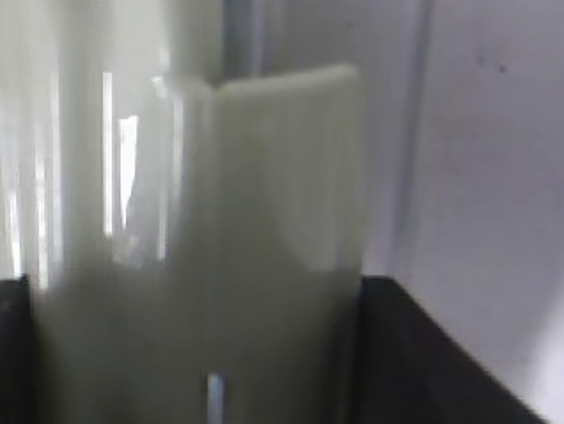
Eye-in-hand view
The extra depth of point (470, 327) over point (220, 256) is 2.1 inches.
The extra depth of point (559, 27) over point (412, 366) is 1.3 inches.
